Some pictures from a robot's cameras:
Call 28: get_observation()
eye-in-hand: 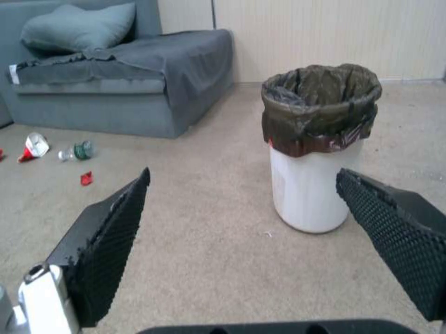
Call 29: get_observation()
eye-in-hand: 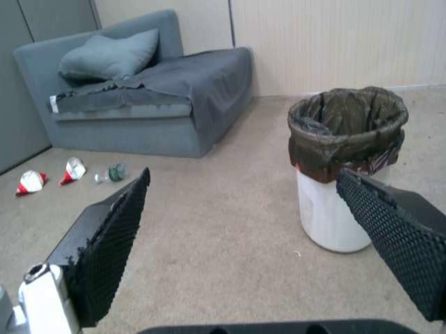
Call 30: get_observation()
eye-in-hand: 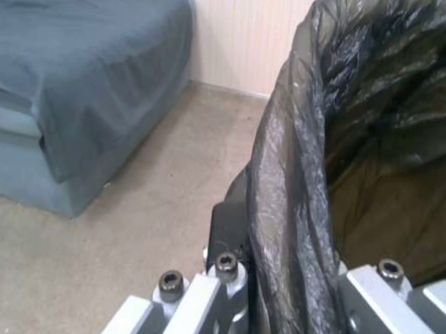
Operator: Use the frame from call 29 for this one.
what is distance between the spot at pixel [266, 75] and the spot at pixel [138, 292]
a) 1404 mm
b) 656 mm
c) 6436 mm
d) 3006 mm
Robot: a
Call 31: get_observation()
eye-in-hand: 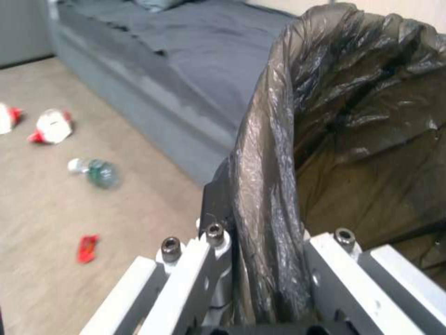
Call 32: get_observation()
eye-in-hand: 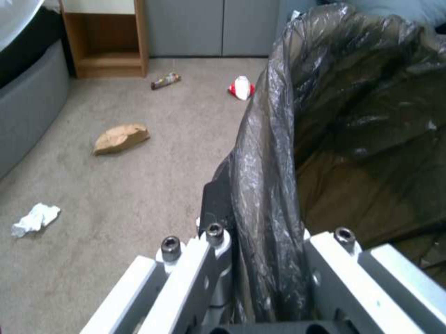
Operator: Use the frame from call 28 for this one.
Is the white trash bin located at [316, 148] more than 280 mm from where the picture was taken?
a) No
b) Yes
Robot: b
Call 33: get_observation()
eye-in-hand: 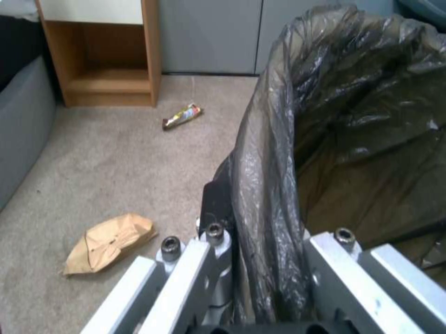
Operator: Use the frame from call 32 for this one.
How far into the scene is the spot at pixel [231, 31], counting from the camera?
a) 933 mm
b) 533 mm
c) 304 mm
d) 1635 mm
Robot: d
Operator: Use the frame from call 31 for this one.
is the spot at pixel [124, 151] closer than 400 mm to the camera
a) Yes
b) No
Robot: b
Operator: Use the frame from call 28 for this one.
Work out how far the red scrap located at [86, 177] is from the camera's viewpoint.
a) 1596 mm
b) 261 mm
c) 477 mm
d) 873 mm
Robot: d
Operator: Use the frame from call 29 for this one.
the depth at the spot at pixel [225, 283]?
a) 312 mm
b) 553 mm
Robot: b
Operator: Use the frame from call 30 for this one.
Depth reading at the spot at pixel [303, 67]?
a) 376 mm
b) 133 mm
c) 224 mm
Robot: b
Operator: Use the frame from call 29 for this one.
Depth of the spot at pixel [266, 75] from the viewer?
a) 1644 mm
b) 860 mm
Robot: a
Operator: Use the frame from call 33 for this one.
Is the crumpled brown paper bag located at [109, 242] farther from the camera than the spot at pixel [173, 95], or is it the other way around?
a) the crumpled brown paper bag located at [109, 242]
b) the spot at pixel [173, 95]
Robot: b
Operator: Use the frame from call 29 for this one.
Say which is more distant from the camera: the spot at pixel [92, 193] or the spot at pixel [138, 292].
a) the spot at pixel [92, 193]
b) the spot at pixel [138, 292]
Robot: a
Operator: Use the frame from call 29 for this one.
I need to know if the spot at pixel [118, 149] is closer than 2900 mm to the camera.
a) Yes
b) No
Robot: a
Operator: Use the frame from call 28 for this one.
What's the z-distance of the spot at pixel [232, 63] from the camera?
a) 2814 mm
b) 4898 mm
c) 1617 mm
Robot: c
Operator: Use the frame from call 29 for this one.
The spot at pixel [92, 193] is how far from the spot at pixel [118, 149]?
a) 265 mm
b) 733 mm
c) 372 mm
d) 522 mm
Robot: c
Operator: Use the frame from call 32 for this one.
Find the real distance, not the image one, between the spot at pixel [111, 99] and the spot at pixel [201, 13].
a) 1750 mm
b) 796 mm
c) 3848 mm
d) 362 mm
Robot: b
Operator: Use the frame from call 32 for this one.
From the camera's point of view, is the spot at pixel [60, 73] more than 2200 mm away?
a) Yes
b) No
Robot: b
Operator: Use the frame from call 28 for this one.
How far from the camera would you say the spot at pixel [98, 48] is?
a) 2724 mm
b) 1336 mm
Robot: b
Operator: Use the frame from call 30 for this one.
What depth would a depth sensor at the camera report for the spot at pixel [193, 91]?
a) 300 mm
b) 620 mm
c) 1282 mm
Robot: c
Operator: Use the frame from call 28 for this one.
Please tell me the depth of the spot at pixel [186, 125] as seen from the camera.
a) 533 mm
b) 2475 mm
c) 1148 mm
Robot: c
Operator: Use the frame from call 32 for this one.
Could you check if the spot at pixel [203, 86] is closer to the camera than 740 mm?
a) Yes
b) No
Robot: b
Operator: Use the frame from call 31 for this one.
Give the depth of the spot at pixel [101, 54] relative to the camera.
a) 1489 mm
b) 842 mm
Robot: b
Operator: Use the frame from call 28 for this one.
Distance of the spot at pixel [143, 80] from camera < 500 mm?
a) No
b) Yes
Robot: a
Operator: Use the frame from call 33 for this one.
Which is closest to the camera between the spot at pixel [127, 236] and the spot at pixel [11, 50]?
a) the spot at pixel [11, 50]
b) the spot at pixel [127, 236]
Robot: b
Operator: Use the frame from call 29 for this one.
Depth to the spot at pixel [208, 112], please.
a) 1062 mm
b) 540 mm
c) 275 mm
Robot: a
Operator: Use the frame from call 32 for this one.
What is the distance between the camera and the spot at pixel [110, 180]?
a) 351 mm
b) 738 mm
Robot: b
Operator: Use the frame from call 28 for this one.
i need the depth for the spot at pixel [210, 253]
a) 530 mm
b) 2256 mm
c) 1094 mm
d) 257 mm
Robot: a
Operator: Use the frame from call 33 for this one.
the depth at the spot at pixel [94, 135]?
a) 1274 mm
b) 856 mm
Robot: b
